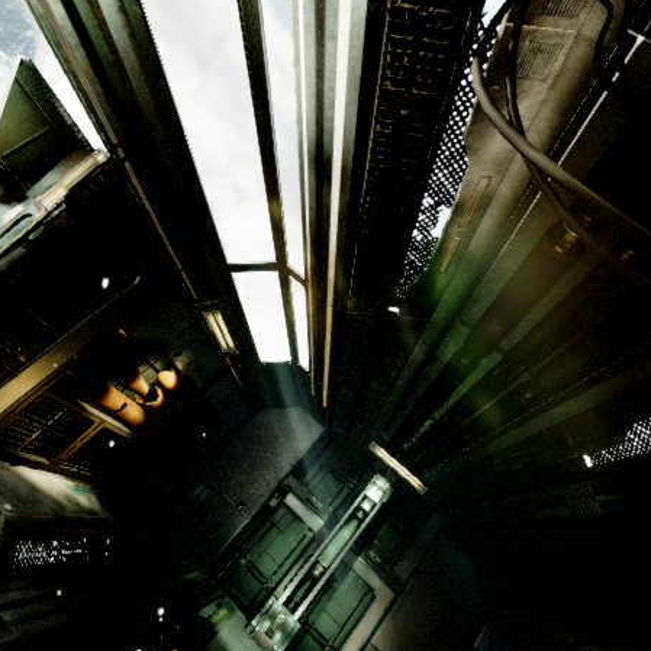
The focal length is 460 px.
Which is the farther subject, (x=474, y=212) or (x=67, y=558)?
(x=67, y=558)

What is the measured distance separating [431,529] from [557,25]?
36.3ft

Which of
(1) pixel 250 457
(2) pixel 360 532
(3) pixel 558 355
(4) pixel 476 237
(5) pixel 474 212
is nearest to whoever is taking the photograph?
(5) pixel 474 212

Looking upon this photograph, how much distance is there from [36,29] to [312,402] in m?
66.2

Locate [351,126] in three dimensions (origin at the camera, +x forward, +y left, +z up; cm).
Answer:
(297, -18, 131)

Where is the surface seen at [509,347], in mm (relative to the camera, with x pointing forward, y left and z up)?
(5153, -2124, -248)

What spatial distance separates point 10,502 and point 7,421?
0.82m

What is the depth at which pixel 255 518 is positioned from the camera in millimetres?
11288

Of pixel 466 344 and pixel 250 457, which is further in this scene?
pixel 250 457

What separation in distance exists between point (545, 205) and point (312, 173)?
73.3 inches

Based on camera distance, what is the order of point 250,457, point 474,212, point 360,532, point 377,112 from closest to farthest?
point 377,112
point 474,212
point 360,532
point 250,457

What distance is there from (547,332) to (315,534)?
8.72 m

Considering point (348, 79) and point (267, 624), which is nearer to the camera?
point (348, 79)

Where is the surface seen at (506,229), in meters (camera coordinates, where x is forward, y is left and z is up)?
(3.88, -1.60, 0.84)

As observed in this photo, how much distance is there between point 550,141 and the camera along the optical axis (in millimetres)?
2728

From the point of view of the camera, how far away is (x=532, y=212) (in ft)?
11.6

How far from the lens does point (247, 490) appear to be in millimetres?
11472

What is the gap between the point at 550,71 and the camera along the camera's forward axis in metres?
2.40

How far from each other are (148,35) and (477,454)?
7124 mm

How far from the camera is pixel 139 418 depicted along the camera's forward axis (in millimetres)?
7693

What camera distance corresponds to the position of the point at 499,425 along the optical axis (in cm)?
684

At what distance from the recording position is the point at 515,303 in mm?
3870

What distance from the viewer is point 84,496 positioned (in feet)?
22.8
